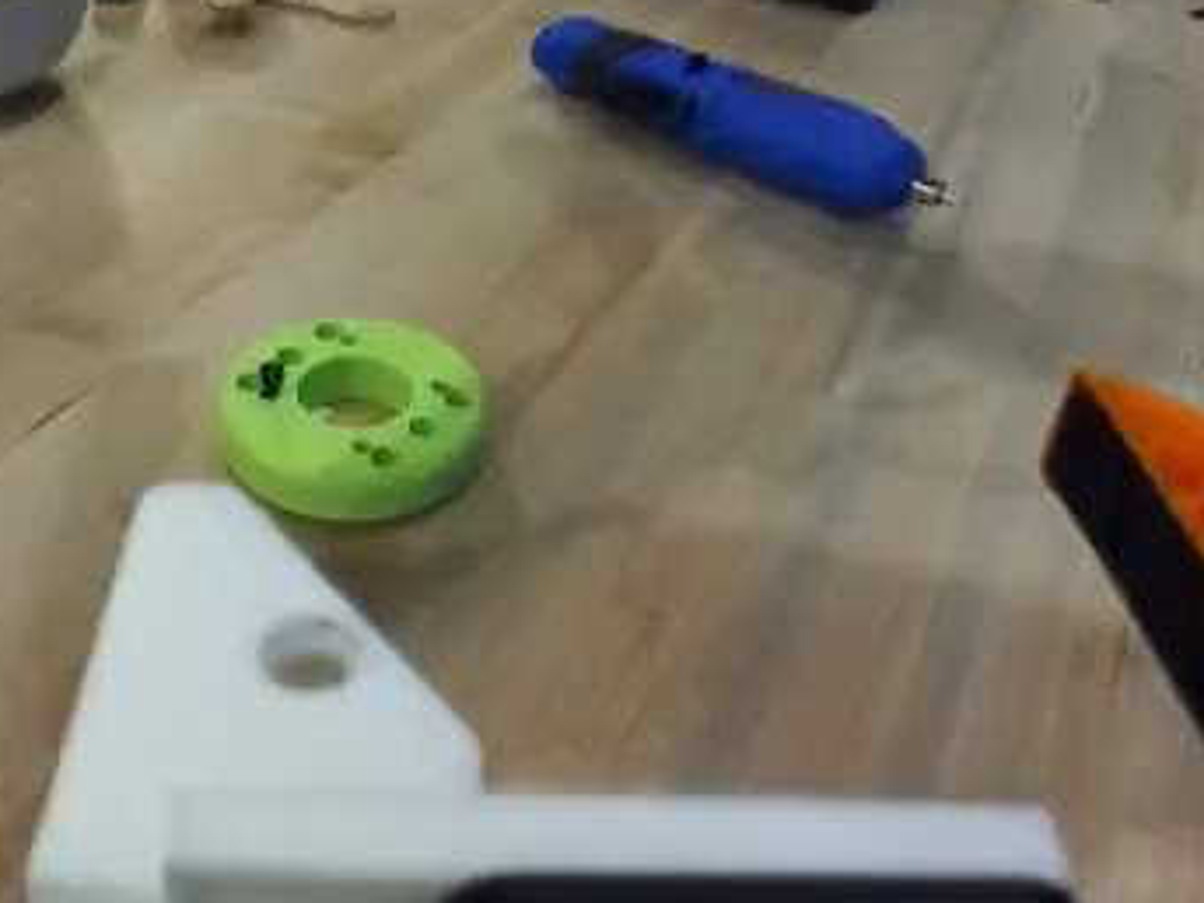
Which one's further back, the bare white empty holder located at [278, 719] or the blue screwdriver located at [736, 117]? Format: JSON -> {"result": "blue screwdriver"}
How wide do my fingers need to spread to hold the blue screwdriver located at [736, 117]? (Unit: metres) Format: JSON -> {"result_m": 0.044}
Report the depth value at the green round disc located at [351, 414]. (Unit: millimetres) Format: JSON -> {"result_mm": 437}
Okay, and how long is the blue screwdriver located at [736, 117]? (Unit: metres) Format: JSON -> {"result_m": 0.212}
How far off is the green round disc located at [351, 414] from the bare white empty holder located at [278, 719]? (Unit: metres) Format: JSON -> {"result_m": 0.311}
